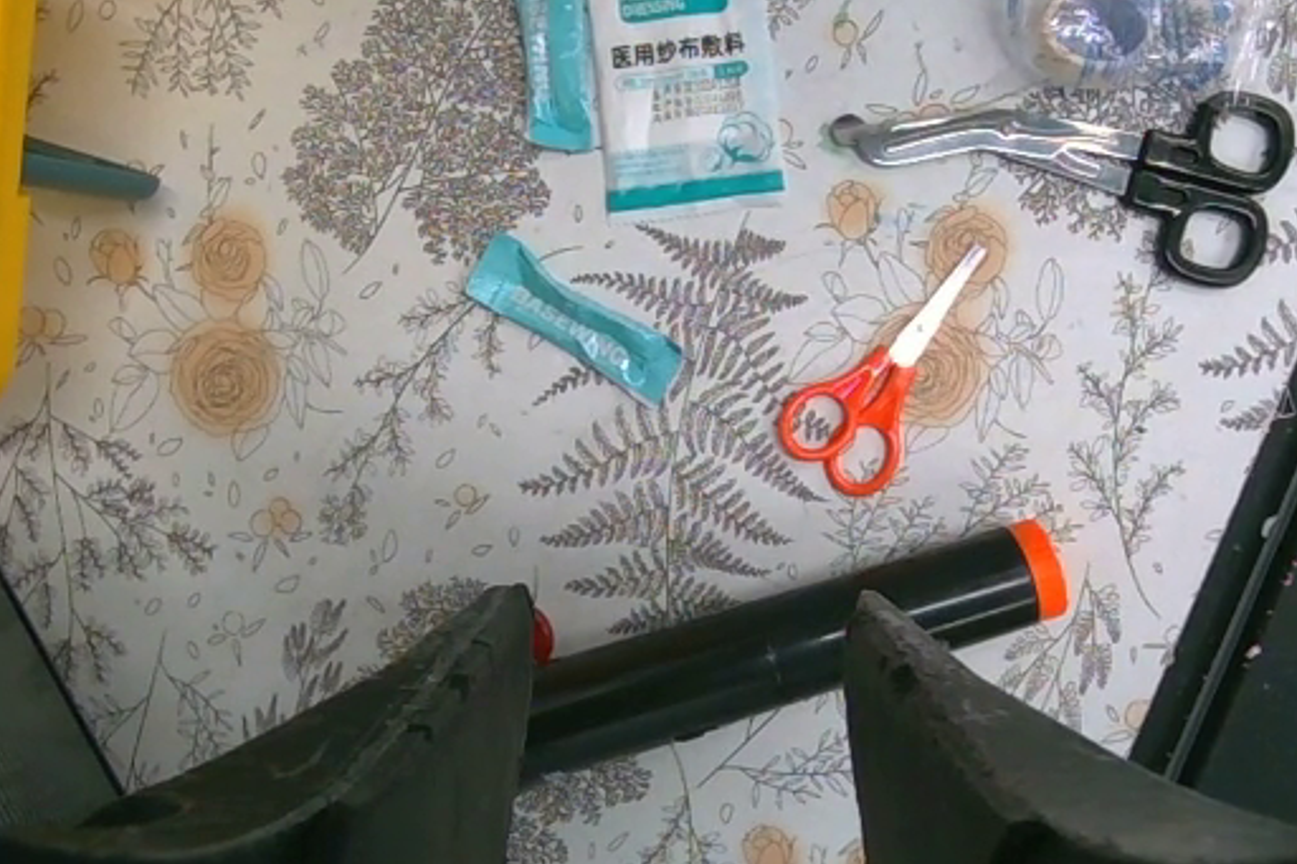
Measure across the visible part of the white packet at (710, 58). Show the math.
Physical span: about 5.8 cm
Opposite edges: (598, 69), (772, 52)
Span in the image = sqrt((772 - 598)^2 + (69 - 52)^2) = 175 px
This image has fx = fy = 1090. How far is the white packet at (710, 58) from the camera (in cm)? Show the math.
Depth = focal length * physical span / span in the image = 1090 * 5.8 / 175 = 36.1 cm
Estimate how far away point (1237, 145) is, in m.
0.354
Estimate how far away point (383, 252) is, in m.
0.369
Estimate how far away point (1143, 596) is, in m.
0.364
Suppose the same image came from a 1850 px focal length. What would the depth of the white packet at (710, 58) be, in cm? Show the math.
Depth = focal length * physical span / span in the image = 1850 * 5.8 / 175 = 61.3 cm
